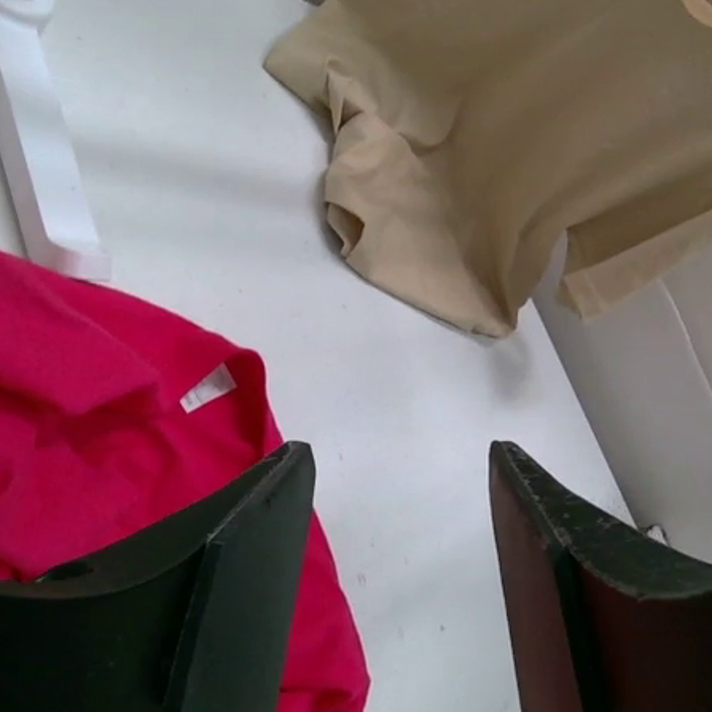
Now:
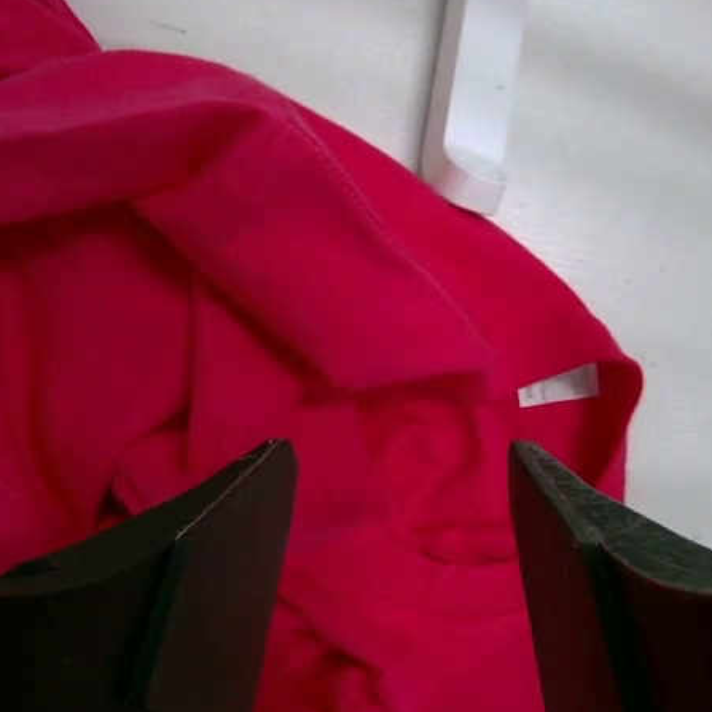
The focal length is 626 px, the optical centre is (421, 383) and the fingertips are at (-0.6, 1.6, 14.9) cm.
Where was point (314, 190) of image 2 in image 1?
[1, 279]
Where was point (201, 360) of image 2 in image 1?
out of view
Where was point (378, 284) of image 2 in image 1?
[68, 337]
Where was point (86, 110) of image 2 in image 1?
out of view
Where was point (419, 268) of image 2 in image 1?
[91, 322]
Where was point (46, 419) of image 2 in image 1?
out of view
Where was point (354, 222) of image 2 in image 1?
[35, 296]
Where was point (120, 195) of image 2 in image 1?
out of view
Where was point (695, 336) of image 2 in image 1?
[280, 328]
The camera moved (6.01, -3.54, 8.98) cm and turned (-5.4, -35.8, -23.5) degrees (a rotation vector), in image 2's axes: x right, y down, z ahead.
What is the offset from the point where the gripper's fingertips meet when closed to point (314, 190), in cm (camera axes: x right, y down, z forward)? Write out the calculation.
In image 1: (1, 279)
Lens distortion: small
With the camera's turn undone = (1, 279) rotated by (5.4, 35.8, 23.5) degrees = (504, 173)
Shift in x = 504 - 314 = 190 px
Pixels from centre = 504 - 421 = 83 px
Depth = (focal length × move right - pixels from centre × move ahead) / shift = (626 × 6.01 - 83 × 8.98) / 190 = (3762.26 - 745.34) / 190 = 3016.92 / 190 = 15.9 cm
Right of the camera = (x - centre x) × depth / focal length = (314 - 421) × 15.9 / 626 = -2.7 cm
Down from the camera = (y - centre y) × depth / focal length = (190 - 383) × 15.9 / 626 = -4.9 cm
From the fingertips = (right, down, depth) - fingertips = (-2.7, -4.9, 15.9) - (-0.6, 1.6, 14.9) = (-2.1, -6.5, 1.0) cm
Would closing now pinch that exact spot? no
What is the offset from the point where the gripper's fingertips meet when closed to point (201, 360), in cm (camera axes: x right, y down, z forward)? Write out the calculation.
In image 1: out of view, so can't triangulate
Estimated depth ≈ 16.4 cm
Right of the camera = (x - centre x) × depth / focal length = (201 - 421) × 16.4 / 626 = -5.8 cm
Down from the camera = (y - centre y) × depth / focal length = (360 - 383) × 16.4 / 626 = -0.6 cm
From the fingertips = (right, down, depth) - fingertips = (-5.8, -0.6, 16.4) - (-0.6, 1.6, 14.9) = (-5.2, -2.2, 1.5) cm
Would closing now pinch that exact spot? no
